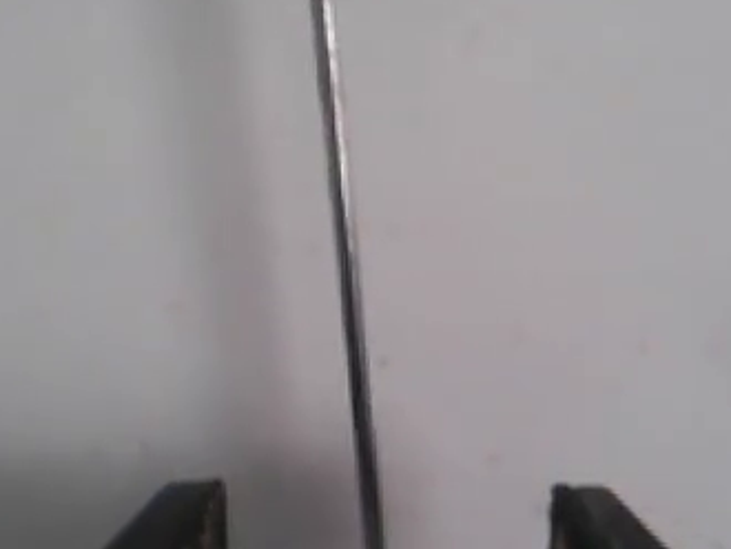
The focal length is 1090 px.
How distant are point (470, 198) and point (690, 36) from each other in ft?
0.100

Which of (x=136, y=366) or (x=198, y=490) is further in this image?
(x=136, y=366)

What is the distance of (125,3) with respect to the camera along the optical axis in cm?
12.1

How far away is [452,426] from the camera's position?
0.137 m

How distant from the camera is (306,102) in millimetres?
125

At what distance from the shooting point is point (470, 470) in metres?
0.139

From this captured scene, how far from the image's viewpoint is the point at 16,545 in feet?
0.459

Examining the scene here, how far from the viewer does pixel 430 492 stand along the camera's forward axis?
0.458 feet

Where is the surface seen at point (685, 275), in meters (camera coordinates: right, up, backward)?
(0.039, 0.000, -0.132)

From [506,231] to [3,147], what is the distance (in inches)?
2.32

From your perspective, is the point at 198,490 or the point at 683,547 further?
the point at 683,547

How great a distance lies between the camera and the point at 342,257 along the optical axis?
130 mm

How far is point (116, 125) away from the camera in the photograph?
125 mm

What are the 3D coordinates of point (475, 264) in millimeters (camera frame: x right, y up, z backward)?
(13, 1, -131)

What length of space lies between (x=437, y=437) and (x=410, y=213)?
0.029 meters

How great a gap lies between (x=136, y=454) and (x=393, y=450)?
0.032 m

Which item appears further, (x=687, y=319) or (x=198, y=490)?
(x=687, y=319)

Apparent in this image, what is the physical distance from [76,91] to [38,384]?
3.6 cm

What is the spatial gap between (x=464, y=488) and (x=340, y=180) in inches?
1.70

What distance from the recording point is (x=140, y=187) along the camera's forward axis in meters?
0.127

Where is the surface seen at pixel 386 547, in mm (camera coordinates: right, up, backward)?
(3, -36, -142)
